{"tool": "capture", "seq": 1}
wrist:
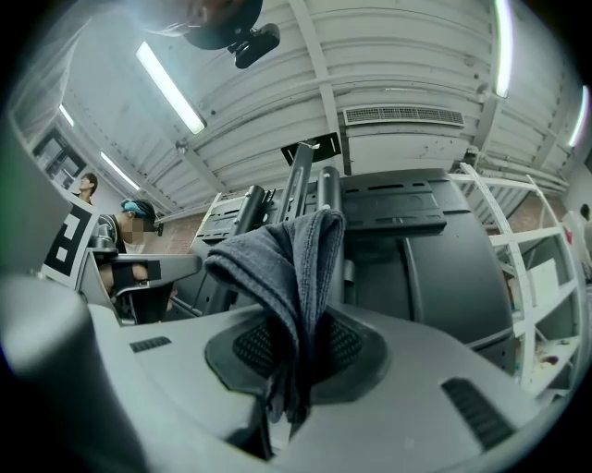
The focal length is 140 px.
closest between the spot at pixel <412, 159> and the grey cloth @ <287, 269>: the grey cloth @ <287, 269>
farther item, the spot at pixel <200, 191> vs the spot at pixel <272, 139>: the spot at pixel <200, 191>
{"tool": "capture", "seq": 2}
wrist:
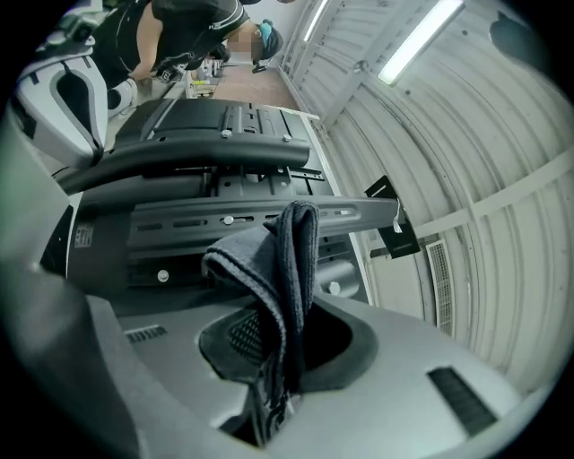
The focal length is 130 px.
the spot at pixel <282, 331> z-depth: 0.07 m
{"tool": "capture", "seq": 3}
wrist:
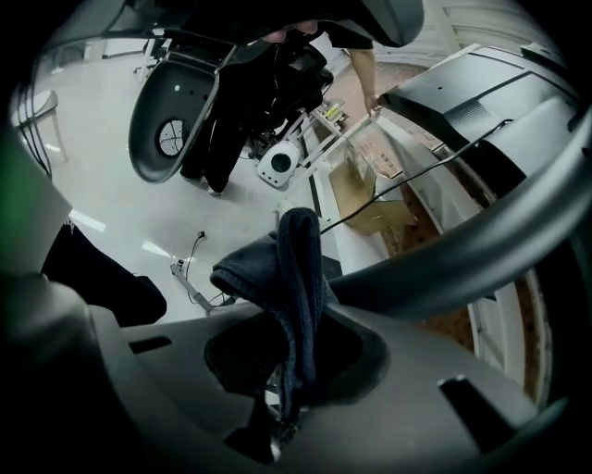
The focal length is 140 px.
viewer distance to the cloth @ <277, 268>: 0.09 m
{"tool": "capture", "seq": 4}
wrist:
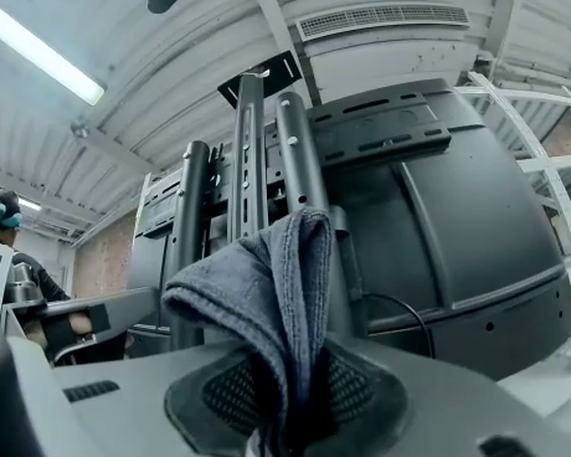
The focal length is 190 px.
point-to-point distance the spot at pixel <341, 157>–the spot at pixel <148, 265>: 0.62 m
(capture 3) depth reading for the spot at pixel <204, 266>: 0.69 m
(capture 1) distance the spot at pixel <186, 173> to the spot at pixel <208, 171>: 0.63 m
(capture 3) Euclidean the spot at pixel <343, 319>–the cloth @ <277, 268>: 0.05 m
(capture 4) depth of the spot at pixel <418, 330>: 0.21 m
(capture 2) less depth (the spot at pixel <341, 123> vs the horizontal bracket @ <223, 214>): the horizontal bracket @ <223, 214>
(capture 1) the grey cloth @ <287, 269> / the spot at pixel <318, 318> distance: 0.04 m
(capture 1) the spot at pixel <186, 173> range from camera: 2.18 m
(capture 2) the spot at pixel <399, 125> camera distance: 1.03 m
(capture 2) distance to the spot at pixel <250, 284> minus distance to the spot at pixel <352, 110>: -1.47 m
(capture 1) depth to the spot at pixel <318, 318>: 0.08 m
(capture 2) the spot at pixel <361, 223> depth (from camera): 0.25 m
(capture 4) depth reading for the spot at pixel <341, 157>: 0.26 m
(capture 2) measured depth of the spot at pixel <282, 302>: 0.08 m
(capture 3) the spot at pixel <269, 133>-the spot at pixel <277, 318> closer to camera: the spot at pixel <277, 318>
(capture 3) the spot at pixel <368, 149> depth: 1.25 m
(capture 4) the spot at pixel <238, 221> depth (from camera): 0.30 m
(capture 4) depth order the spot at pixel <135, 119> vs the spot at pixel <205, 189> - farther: the spot at pixel <135, 119>
